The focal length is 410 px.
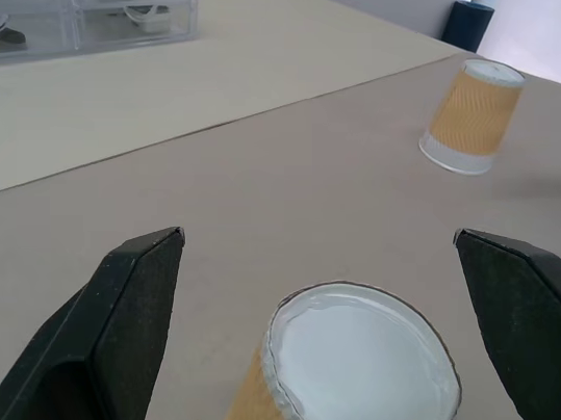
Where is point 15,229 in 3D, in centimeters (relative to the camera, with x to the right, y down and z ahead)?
(-15.6, 1.1, 24.0)

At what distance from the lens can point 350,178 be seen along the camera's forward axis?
0.34 m

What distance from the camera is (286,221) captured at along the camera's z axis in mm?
282

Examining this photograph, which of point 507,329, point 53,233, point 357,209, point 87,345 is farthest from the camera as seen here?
point 357,209

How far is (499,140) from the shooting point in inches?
14.59

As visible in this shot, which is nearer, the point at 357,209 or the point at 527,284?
the point at 527,284

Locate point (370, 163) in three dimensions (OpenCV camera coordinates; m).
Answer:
(0.079, -0.041, 0.366)

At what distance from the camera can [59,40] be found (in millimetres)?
455

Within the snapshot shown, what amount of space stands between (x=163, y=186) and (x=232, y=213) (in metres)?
0.06

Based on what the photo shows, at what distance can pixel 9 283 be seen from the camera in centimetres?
21.1

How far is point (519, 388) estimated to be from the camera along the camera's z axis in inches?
2.96

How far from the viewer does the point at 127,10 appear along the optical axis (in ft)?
1.63

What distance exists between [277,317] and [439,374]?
46 mm

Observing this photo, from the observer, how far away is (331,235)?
27.8cm

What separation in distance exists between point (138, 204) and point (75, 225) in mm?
41

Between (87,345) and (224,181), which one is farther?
(224,181)

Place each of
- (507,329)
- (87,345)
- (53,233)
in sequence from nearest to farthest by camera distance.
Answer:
(87,345) < (507,329) < (53,233)

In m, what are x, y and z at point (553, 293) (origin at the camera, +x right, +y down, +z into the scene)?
(0.046, 0.014, 0.068)

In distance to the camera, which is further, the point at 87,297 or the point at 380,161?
the point at 380,161

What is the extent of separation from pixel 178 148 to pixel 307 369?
26.5cm

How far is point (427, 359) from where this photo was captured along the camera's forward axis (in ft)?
0.36

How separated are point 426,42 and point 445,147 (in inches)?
18.45
